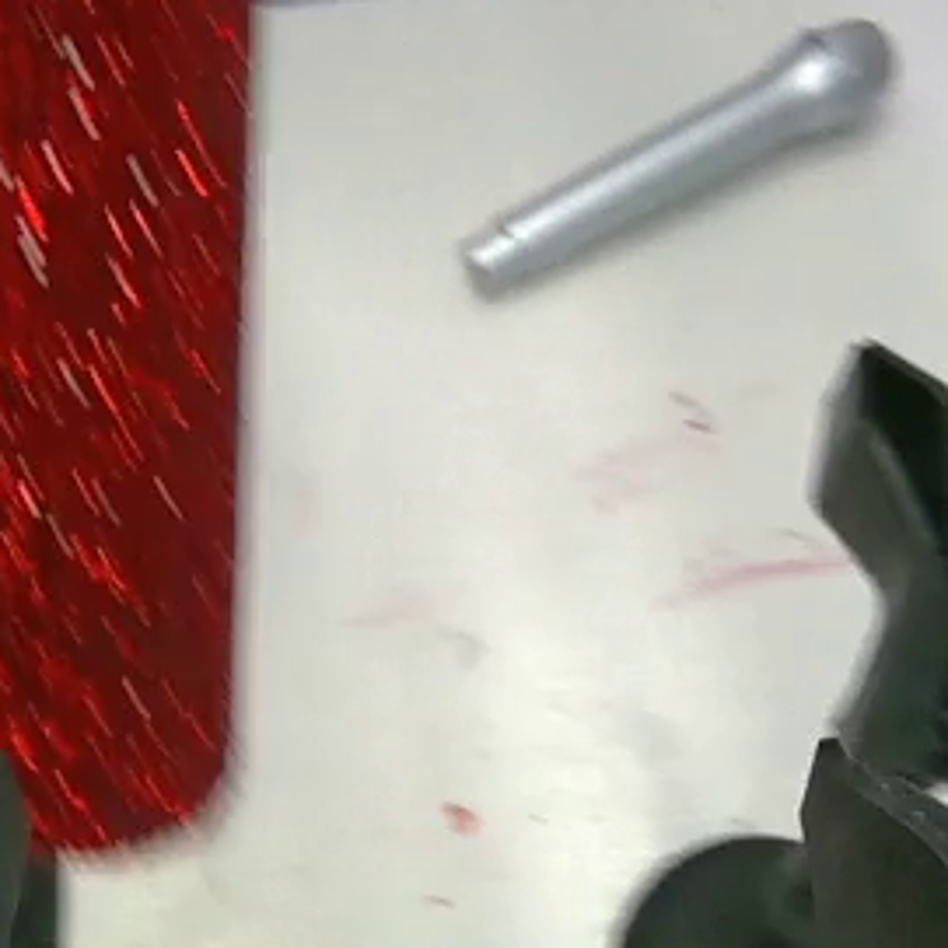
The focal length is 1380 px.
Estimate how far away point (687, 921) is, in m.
0.508
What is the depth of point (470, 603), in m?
0.585
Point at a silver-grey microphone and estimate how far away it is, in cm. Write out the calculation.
Pixel: (827, 78)
Opposite edges: (481, 289), (888, 43)
Span in pixels = √((888 - 481)² + (289 - 43)²) = 476 px
Physical span ≈ 23.2 cm
Distance = focal length · physical span / span in pixels = 1380 · 23.2 / 476 = 67.3 cm
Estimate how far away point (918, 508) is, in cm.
23.0
